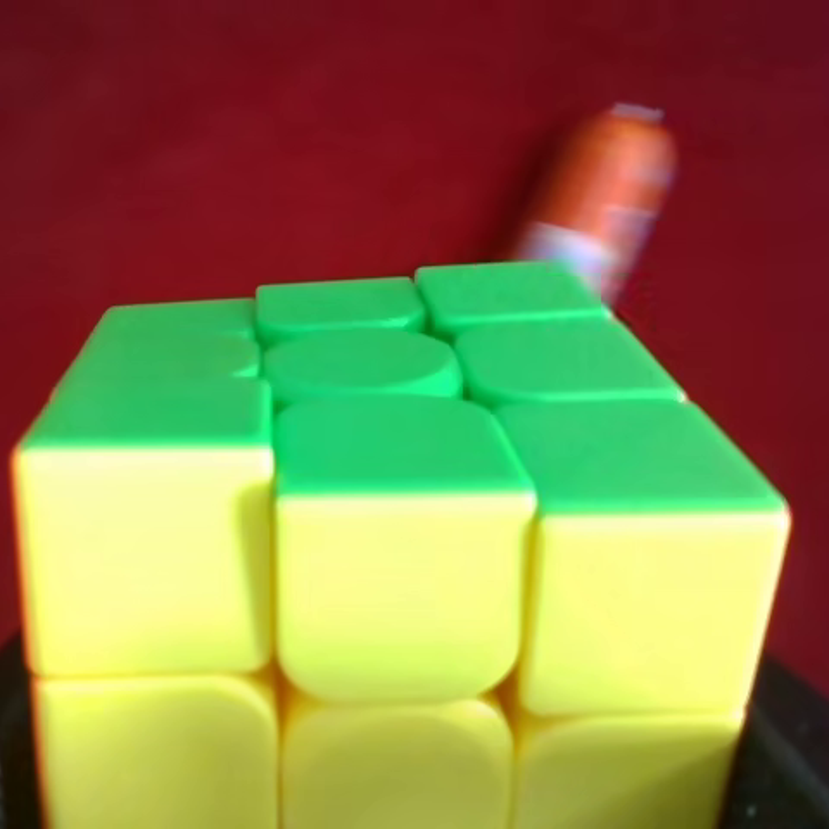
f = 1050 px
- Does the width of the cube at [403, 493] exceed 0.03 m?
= No.
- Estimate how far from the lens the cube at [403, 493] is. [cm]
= 6.9
